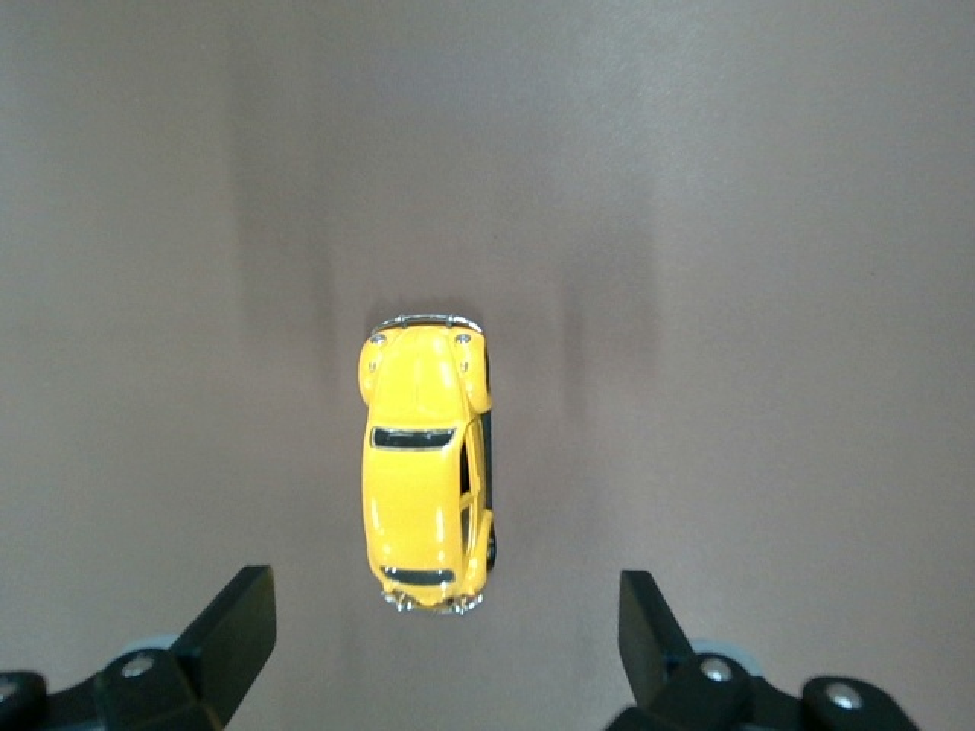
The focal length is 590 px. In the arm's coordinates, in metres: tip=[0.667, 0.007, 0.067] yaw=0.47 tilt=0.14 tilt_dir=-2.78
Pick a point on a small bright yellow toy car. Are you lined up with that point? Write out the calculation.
Small bright yellow toy car: pixel (428, 517)
Spot straight below the gripper: (478, 519)
Error right in the picture ≈ -0.014 m
Error up in the picture ≈ 0.005 m
Picture right, in the arm's axes = (cos(yaw), sin(yaw)) = (cos(0.47), sin(0.47)) = (0.892, 0.453)
Picture up, in the arm's axes = (-sin(yaw), cos(yaw)) = (-0.453, 0.892)
Move = error right × picture right + error up × picture up = -0.014 × (0.892, 0.453) + 0.005 × (-0.453, 0.892) = (-0.015, -0.002) m
New position = tip + move = (0.667, 0.007) + (-0.015, -0.002) = (0.652, 0.005) m
Distance to move = √((-0.015)² + (-0.002)²) = 0.015 m
Lined up (within 0.02 m)? 0.015 < 0.02, so yes
